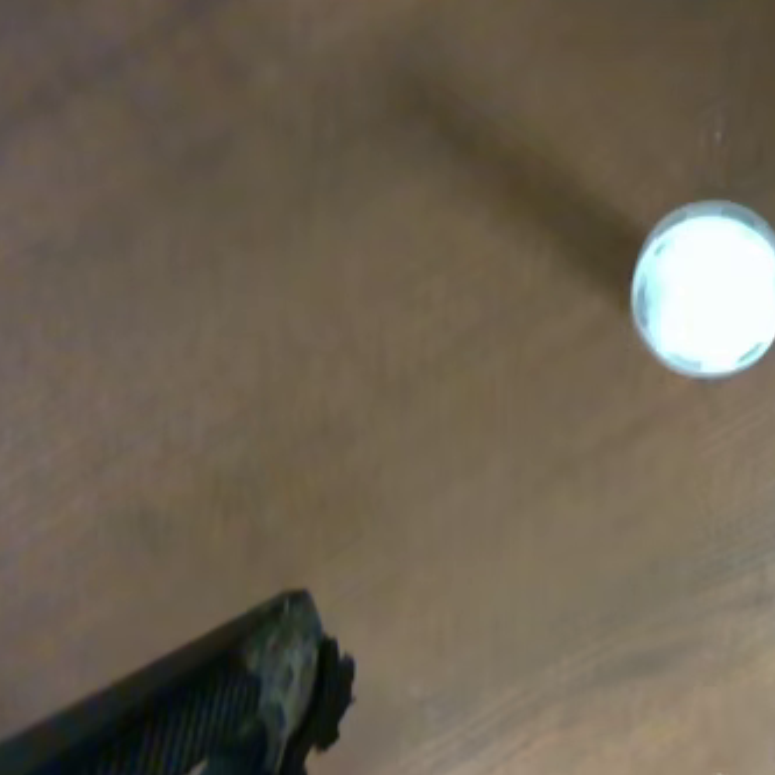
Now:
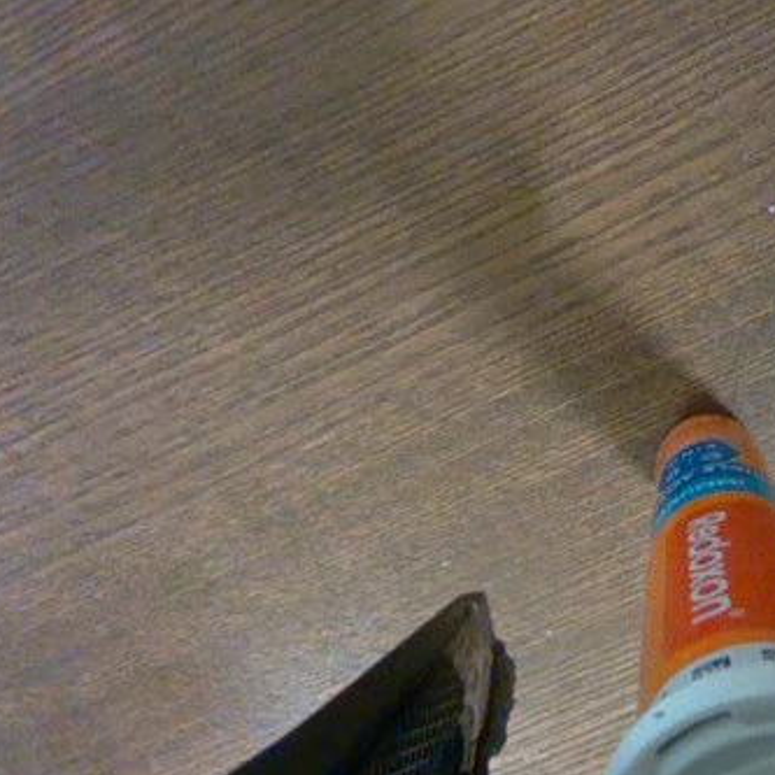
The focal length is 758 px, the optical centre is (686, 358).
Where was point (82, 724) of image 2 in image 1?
[268, 535]
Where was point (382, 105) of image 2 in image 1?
[447, 89]
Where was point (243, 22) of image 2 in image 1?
[354, 46]
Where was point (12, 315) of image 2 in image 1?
[211, 250]
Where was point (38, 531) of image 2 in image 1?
[232, 398]
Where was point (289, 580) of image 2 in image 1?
[406, 413]
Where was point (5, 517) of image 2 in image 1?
[210, 390]
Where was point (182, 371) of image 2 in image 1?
[325, 276]
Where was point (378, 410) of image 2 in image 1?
[458, 288]
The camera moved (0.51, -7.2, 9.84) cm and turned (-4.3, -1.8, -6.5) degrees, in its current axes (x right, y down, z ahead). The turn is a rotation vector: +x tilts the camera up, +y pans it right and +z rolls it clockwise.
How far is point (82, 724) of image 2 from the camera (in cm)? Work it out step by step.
Same point in image 1: (268, 535)
Lens distortion: too large to triangulate
Estimated depth ≈ 20.5 cm
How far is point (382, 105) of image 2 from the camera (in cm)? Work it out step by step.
Same point in image 1: (447, 89)
Lens distortion: small
Corrected for the turn = (447, 89) rotated by (4.3, 1.8, 6.5) degrees = (502, 1)
Shift in x = 502 - 382 = 120 px
Pixels from centre = 502 - 686 = -184 px
Depth = (focal length × move right - pixels from centre × move ahead) / shift = (758 × 0.51 - (-184) × 9.84) / 120 = (386.58 - (-1810.56)) / 120 = 2197.14 / 120 = 18.3 cm
